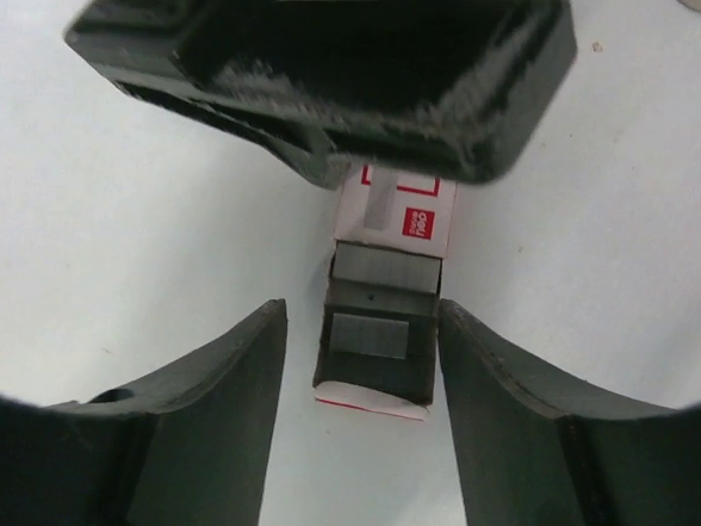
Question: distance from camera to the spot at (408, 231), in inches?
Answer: 6.3 inches

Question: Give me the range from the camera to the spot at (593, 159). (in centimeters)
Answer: 17.1 centimeters

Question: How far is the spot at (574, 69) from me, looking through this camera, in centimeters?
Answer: 17.6 centimeters

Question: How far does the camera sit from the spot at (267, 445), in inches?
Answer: 5.0 inches

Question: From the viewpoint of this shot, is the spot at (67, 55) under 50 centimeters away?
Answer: yep

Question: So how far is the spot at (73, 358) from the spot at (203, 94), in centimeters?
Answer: 13.5 centimeters

